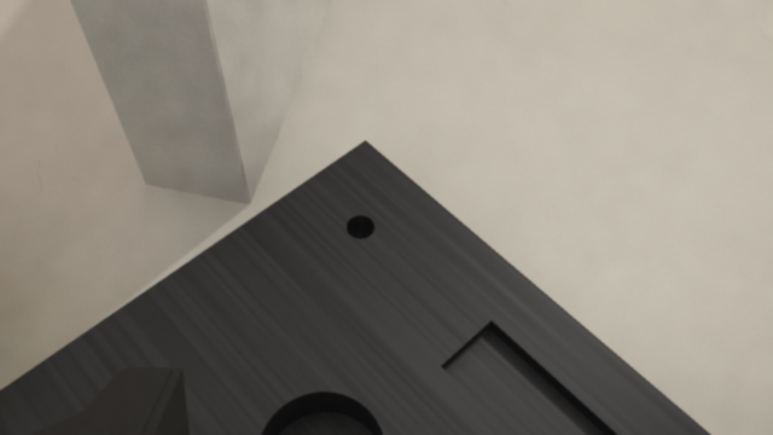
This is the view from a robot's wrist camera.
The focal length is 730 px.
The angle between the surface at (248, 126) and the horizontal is 90 deg.
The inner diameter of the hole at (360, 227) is 6 millimeters.
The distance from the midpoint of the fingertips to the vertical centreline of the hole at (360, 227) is 51 millimeters.
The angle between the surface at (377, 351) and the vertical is 90 deg.
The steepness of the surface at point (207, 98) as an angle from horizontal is 90 deg.
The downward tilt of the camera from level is 56 deg.
